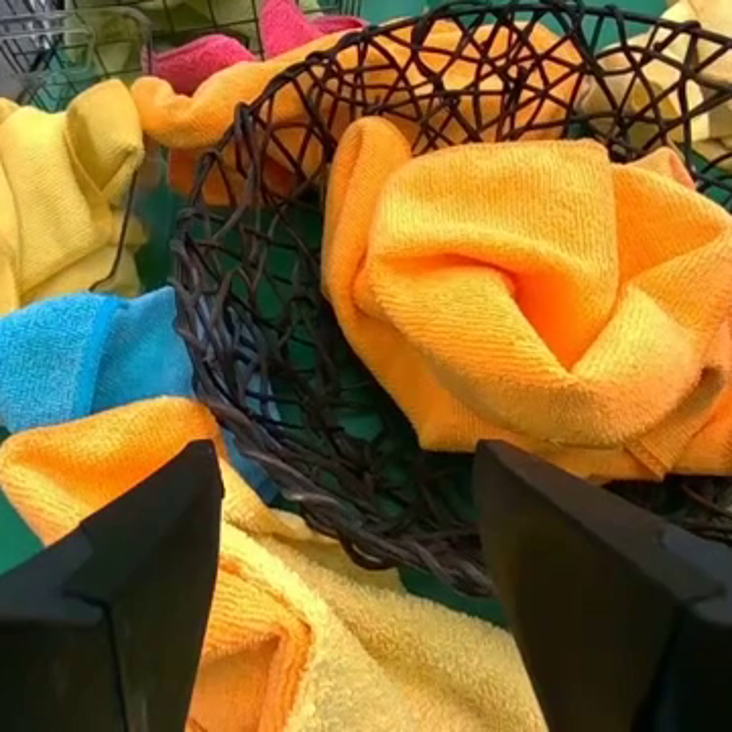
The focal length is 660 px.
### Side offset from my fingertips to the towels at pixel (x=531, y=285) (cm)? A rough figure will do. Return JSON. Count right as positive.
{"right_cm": 8}

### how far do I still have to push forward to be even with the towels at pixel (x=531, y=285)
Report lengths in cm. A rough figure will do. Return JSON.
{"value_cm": 15}

